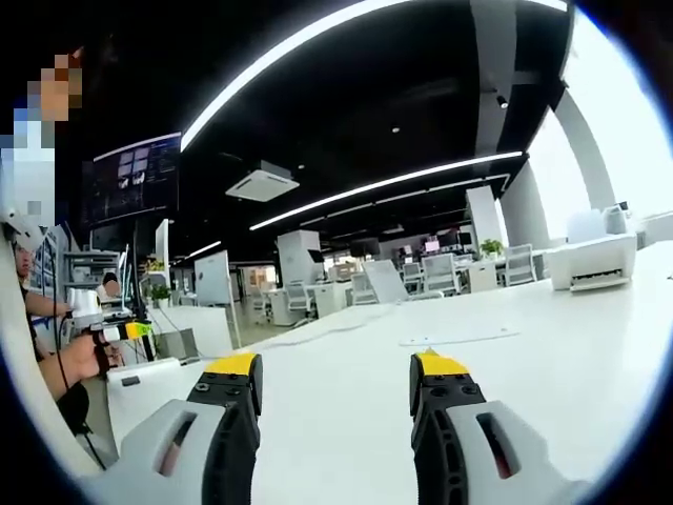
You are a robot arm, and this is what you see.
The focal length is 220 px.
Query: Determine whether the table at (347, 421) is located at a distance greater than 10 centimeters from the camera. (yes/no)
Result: Yes.
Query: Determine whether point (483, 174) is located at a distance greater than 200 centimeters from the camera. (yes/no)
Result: Yes.
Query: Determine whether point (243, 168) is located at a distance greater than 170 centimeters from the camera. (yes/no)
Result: Yes.
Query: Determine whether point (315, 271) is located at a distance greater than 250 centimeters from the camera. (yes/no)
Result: Yes.
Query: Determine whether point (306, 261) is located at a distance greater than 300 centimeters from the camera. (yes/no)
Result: Yes.
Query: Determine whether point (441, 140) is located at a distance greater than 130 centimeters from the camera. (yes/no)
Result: Yes.
